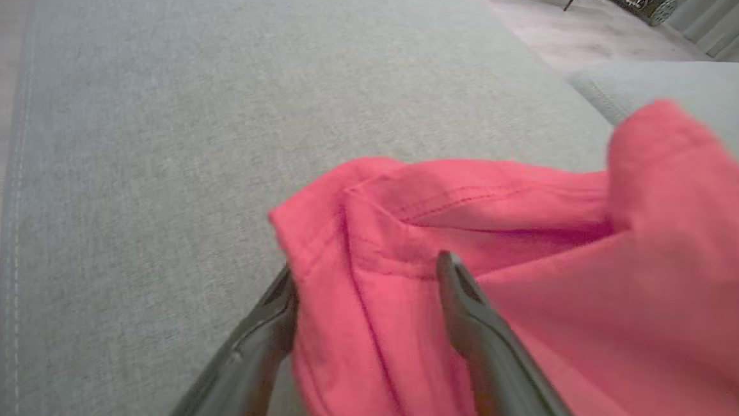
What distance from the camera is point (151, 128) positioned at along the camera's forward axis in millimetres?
170

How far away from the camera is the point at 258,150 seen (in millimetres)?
170

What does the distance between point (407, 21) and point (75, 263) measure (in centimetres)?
30.2

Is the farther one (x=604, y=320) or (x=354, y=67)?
(x=354, y=67)

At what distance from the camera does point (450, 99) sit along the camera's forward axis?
0.23m

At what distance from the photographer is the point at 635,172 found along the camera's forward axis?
3.49 inches

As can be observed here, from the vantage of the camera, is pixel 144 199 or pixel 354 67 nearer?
pixel 144 199

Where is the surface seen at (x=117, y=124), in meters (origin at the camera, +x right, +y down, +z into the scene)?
(-0.135, -0.045, 0.169)

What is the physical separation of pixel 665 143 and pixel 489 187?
0.165ft

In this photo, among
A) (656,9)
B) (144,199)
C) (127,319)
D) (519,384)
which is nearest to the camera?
(519,384)

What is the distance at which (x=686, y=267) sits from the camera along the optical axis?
78 mm

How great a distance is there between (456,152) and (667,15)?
11.158 feet

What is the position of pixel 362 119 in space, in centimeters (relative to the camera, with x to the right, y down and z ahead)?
(-0.4, -5.4, 19.8)

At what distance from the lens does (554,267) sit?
88mm

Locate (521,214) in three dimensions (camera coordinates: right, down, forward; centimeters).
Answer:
(4.8, 0.2, 10.1)

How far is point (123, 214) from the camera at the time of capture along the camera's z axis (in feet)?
0.47

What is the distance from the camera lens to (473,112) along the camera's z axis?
23.0 cm

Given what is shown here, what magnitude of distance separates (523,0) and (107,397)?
7.247ft

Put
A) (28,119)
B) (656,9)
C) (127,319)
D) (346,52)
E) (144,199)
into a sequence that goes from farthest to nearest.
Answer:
1. (656,9)
2. (346,52)
3. (28,119)
4. (144,199)
5. (127,319)

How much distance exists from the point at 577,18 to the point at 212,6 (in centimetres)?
226.9

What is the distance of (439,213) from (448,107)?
0.14 meters

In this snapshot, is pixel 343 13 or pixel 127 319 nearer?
pixel 127 319

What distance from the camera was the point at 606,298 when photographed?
84 mm
